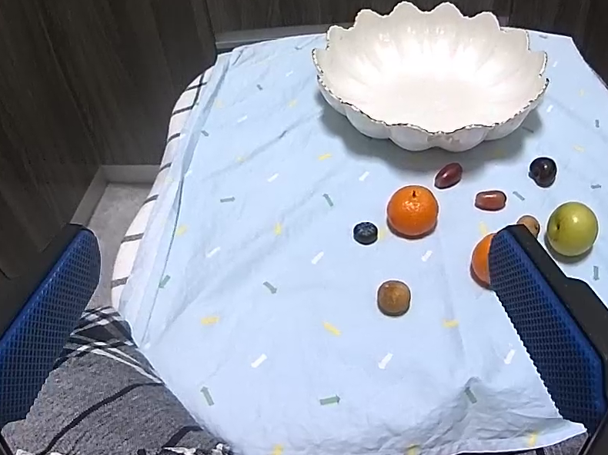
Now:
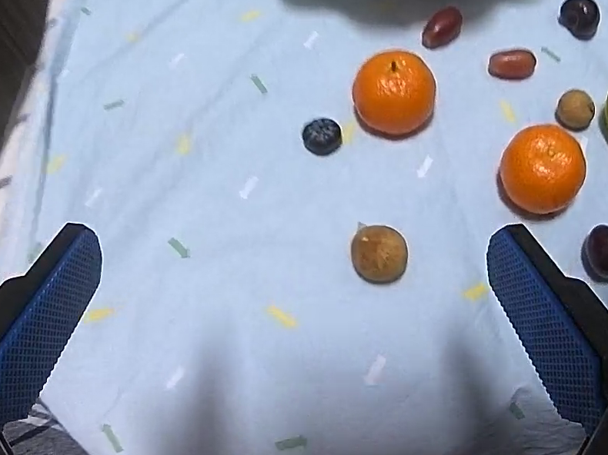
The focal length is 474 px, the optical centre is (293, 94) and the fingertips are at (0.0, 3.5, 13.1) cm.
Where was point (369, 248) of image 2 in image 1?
[388, 290]
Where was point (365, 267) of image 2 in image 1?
[385, 301]
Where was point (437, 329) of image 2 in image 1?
[425, 341]
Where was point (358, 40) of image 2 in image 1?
[393, 178]
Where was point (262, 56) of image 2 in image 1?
[331, 182]
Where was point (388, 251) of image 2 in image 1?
[399, 292]
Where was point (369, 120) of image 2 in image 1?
[395, 225]
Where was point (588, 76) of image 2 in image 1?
[542, 209]
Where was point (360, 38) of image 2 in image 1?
[395, 177]
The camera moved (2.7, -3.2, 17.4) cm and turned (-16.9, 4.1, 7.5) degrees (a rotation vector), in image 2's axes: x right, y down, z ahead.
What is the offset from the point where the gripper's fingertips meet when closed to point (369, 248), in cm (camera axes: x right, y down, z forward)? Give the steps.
In image 1: (388, 290)
Lens distortion: too large to triangulate
Depth by eye ≈ 20.6 cm
Right of the camera ≈ 3.5 cm
Down from the camera ≈ 7.0 cm
From the fingertips = (right, down, depth) - fingertips = (3.5, 7.0, 20.6) - (0.0, 3.5, 13.1) = (3.5, 3.5, 7.5) cm
Is that point where the fingertips would close? no
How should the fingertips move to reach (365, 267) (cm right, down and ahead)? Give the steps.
In image 1: (385, 301)
Lens distortion: too large to triangulate
Depth by eye ≈ 20.7 cm
Right of the camera ≈ 3.4 cm
Down from the camera ≈ 8.0 cm
From the fingertips = (right, down, depth) - fingertips = (3.4, 8.0, 20.7) - (0.0, 3.5, 13.1) = (3.4, 4.5, 7.6) cm
Is that point where the fingertips would close? no
